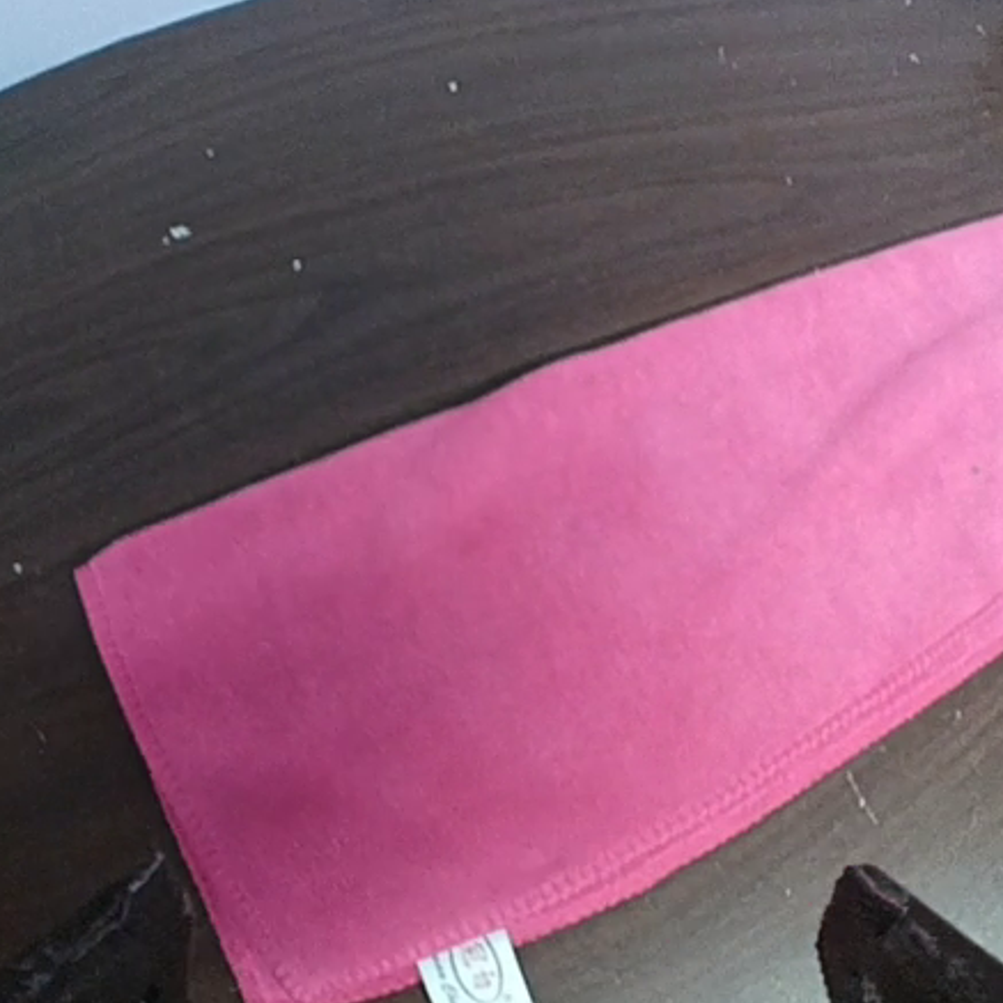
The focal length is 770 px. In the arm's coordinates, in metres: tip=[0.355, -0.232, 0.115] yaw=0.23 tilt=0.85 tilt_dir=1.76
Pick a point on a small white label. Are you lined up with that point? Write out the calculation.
Small white label: at (473, 978)
Spot straight below the gripper: (486, 887)
Gap right in the image ≈ -0.003 m
Gap up in the image ≈ -0.026 m
Image right, in the arm's axes = (cos(yaw), sin(yaw)) = (cos(0.23), sin(0.23)) = (0.974, 0.228)
Image up, in the arm's axes = (-sin(yaw), cos(yaw)) = (-0.228, 0.974)
Move = gap right · image right + gap up · image up = -0.003 · (0.974, 0.228) + (-0.026) · (-0.228, 0.974) = (0.003, -0.026) m
Goal = tip + move = (0.355, -0.232) + (0.003, -0.026) = (0.358, -0.258) m
Length of the move = √(0.003² + (-0.026)²) = 0.026 m
Lined up (within 0.02 m)? 0.026 ≥ 0.02, so no
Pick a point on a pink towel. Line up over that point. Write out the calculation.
Pink towel: at (464, 675)
Spot straight below the gripper: (486, 887)
Gap right in the image ≈ -0.006 m
Gap up in the image ≈ 0.057 m
Image right, in the arm's axes = (cos(yaw), sin(yaw)) = (cos(0.23), sin(0.23)) = (0.974, 0.228)
Image up, in the arm's axes = (-sin(yaw), cos(yaw)) = (-0.228, 0.974)
Move = gap right · image right + gap up · image up = -0.006 · (0.974, 0.228) + 0.057 · (-0.228, 0.974) = (-0.019, 0.054) m
Goal = tip + move = (0.355, -0.232) + (-0.019, 0.054) = (0.336, -0.178) m
Length of the move = √((-0.019)² + 0.054²) = 0.057 m
Already lined up (within 0.02 m)? 0.057 ≥ 0.02, so no
